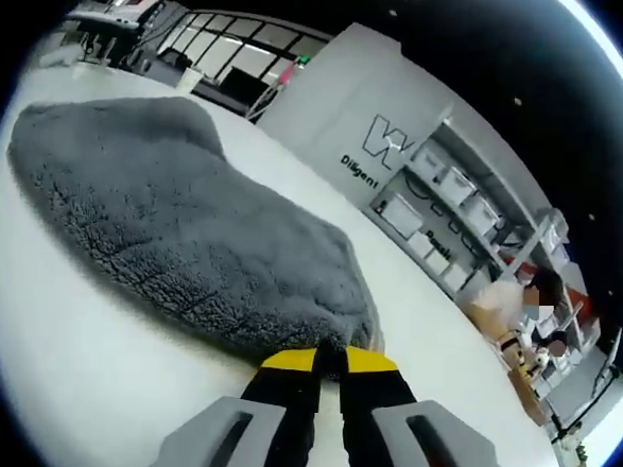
Depth to point (x=456, y=94), please. Tell me briefly. Answer: Roughly 77.7 in from the viewpoint.
Depth to point (x=424, y=314), please. Tell me briefly. Answer: Roughly 12.1 in from the viewpoint.
Depth to point (x=266, y=372), please. Tell me briefly. Answer: Roughly 3.0 in from the viewpoint.
Depth to point (x=235, y=327), please. Tell me briefly. Answer: Roughly 4.0 in from the viewpoint.
Depth to point (x=273, y=307), please. Tell me briefly. Answer: Roughly 4.5 in from the viewpoint.
Depth to point (x=402, y=107), please. Tell me briefly. Answer: Roughly 88.0 in from the viewpoint.
What's the z-distance of point (x=450, y=320) from the camera? Tell me briefly. Answer: About 14.6 in from the camera.
What is the Euclidean distance between point (x=273, y=307) and point (x=456, y=94)? Tell me briefly. Answer: Approximately 124.3 in.
